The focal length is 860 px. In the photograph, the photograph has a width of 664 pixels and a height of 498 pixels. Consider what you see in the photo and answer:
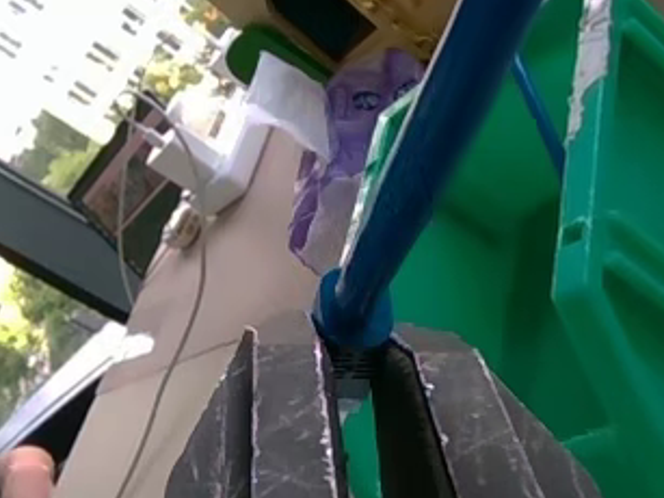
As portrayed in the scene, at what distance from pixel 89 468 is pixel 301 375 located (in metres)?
0.711

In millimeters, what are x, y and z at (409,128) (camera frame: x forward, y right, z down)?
(76, 7, -10)

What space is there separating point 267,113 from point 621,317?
30.2cm

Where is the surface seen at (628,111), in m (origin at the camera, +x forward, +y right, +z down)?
(0.269, 0.090, -0.041)

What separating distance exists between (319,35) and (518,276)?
0.281 metres

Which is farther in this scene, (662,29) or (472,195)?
(472,195)

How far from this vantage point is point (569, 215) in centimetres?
23.1

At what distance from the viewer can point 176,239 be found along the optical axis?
85.0cm

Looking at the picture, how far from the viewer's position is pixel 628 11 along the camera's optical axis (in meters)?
0.281

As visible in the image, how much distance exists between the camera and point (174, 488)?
6.8 centimetres

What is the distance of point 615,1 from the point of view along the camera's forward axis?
10.84 inches

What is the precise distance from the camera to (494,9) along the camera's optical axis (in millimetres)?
70

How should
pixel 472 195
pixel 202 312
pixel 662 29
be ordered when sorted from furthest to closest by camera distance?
pixel 202 312 → pixel 472 195 → pixel 662 29

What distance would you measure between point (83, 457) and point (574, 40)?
0.607 meters

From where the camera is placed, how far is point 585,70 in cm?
26.8

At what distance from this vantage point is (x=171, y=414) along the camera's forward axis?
635 mm

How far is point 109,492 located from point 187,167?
300 mm

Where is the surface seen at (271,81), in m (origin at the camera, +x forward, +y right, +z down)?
(0.514, -0.037, -0.098)

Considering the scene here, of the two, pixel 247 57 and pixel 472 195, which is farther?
pixel 247 57

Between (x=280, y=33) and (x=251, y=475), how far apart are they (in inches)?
21.07

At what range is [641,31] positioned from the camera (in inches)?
10.76

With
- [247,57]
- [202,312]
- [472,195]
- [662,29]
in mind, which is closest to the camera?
[662,29]

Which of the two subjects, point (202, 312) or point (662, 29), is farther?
point (202, 312)
